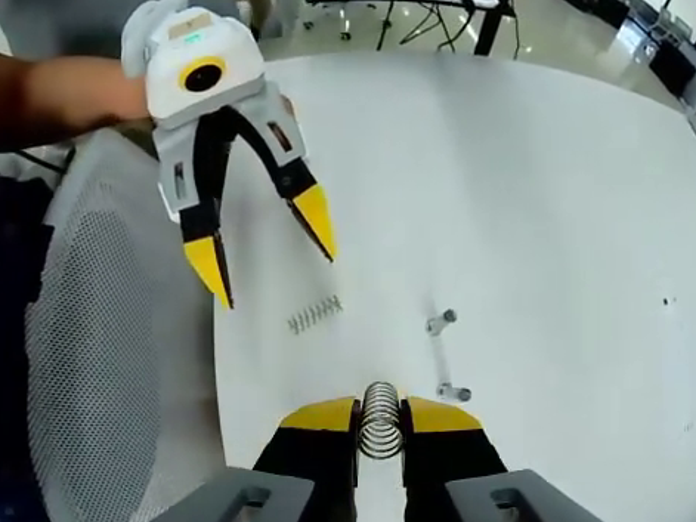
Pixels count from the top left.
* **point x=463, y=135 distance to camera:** 369 millimeters
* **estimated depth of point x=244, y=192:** 344 millimeters
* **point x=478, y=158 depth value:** 353 millimeters
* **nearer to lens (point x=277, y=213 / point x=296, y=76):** Point x=277, y=213
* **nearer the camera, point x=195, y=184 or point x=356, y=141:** Point x=195, y=184
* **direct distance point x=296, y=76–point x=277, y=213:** 255 millimeters
